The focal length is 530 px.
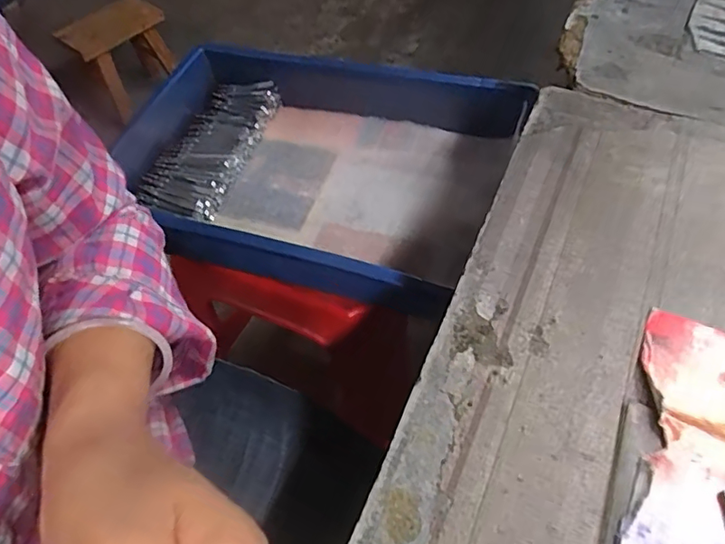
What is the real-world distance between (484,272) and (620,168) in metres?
0.14

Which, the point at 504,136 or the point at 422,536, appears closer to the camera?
the point at 422,536

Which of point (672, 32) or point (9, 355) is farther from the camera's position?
point (672, 32)

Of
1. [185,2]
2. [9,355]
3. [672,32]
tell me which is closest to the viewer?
[9,355]

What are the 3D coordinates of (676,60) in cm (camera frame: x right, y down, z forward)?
(26.1, -17.5, 44.0)

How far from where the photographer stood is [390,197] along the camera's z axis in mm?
581

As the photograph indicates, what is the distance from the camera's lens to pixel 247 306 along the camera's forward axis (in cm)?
58.5

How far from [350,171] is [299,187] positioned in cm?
6.1

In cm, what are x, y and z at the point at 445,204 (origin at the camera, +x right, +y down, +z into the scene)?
(8.8, -7.2, 56.6)

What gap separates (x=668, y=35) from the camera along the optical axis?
46.4 centimetres

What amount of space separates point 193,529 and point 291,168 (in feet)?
1.59

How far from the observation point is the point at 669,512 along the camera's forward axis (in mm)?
247

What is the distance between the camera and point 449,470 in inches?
10.36

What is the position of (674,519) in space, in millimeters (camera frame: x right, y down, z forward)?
(145, 114, 245)

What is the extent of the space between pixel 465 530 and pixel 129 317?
199mm

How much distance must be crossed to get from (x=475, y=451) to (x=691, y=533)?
0.331 ft

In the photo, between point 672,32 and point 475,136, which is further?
point 475,136

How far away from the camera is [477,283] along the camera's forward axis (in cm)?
32.5

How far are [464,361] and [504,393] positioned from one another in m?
0.03

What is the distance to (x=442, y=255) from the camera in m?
0.52

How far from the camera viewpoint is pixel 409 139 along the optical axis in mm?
624

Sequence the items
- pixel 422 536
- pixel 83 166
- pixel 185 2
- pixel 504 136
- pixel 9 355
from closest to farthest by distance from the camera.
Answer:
pixel 9 355, pixel 422 536, pixel 83 166, pixel 504 136, pixel 185 2

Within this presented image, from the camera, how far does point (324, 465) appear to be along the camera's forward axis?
42.6cm
